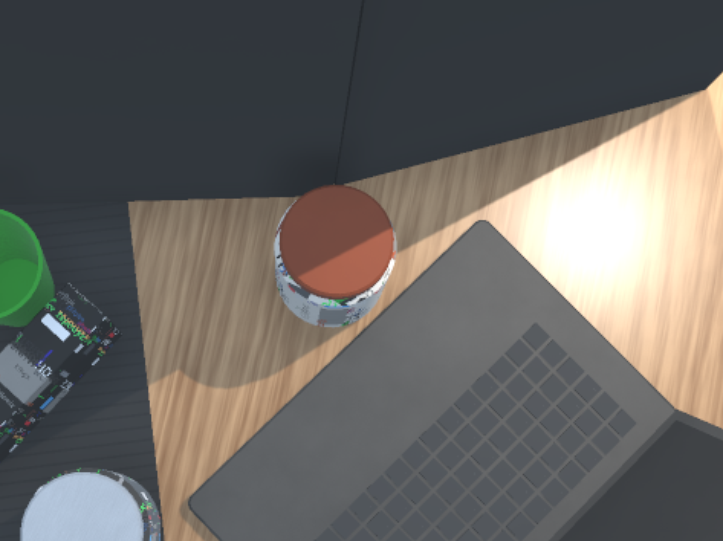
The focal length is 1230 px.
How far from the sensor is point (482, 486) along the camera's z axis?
0.942 metres

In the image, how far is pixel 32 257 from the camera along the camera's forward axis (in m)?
0.944

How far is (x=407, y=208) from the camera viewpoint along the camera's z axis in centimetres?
99.4

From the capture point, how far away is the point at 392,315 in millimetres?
964

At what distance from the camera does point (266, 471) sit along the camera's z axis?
935 mm

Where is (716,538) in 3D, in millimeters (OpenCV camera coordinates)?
(241, 182, 831)

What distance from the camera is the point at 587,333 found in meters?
0.971

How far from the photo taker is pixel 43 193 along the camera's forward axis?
37.07 inches

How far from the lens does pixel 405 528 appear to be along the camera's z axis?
36.69 inches

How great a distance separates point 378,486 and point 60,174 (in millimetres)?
332

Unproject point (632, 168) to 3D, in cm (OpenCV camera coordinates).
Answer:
(22.0, -8.3, 101.2)

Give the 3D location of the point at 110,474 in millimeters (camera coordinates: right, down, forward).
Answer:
(-176, 143, 857)

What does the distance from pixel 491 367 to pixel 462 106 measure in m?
0.212

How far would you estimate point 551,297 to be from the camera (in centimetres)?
97.5
